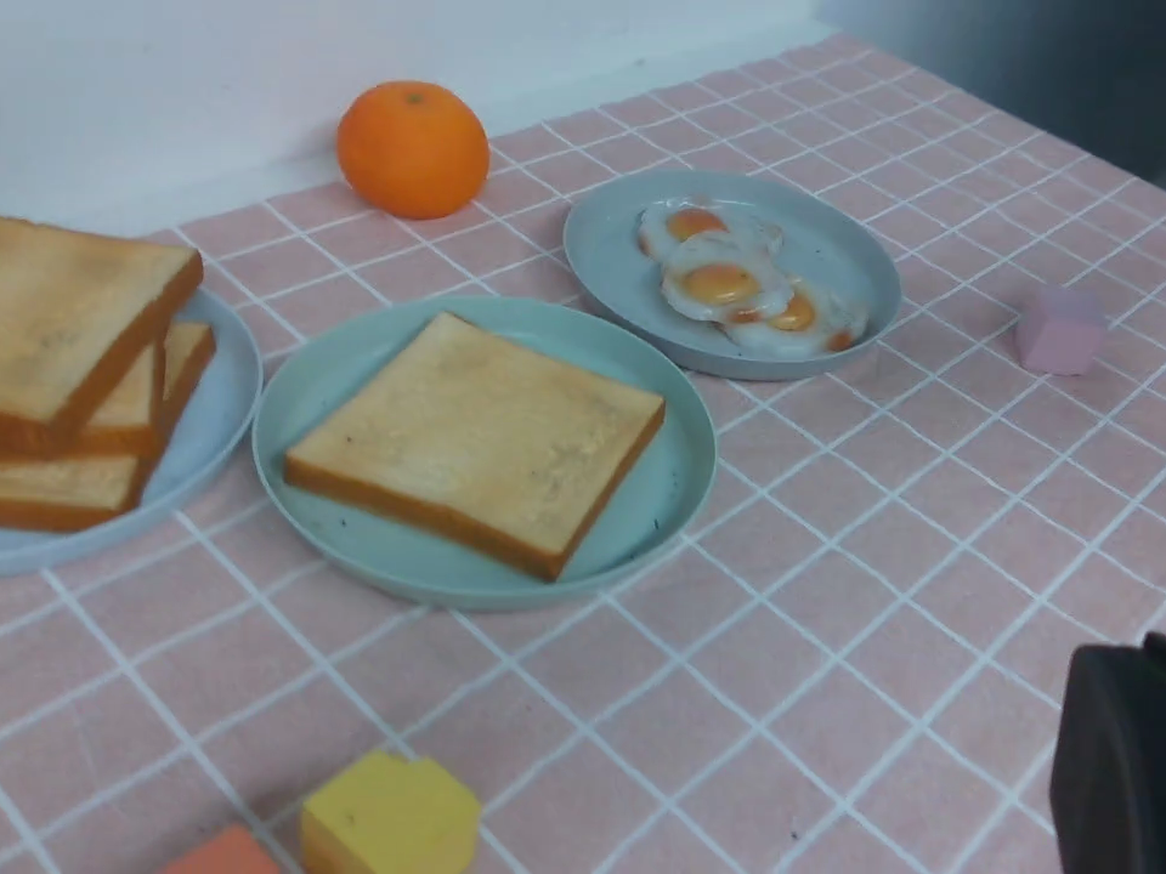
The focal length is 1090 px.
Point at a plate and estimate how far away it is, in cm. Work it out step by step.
Location: (418, 566)
Opposite edges: (254, 453), (715, 453)
Apparent size = 715 − 254 = 461 px
Physical size ≈ 18.7 cm
Distance = focal length × physical size / apparent size = 1090 × 18.7 / 461 = 44.2 cm
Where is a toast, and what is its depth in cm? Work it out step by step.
Location: (488, 438)
Opposite edges: (357, 394), (611, 493)
Apparent size = √((611 − 357)² + (493 − 394)²) = 273 px
Physical size ≈ 11.4 cm
Distance = focal length × physical size / apparent size = 1090 × 11.4 / 273 = 45.5 cm
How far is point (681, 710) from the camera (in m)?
0.39
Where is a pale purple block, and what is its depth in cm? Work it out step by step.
Location: (1060, 329)
Opposite edges: (1050, 373), (1071, 289)
Apparent size = √((1071 − 1050)² + (373 − 289)²) = 87 px
Physical size ≈ 4.7 cm
Distance = focal length × physical size / apparent size = 1090 × 4.7 / 87 = 58.9 cm
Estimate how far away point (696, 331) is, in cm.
58.5
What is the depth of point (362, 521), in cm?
42.4
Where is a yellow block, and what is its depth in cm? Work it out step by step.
Location: (391, 821)
Opposite edges: (303, 812), (479, 812)
Apparent size = 479 − 303 = 176 px
Physical size ≈ 4.8 cm
Distance = focal length × physical size / apparent size = 1090 × 4.8 / 176 = 29.7 cm
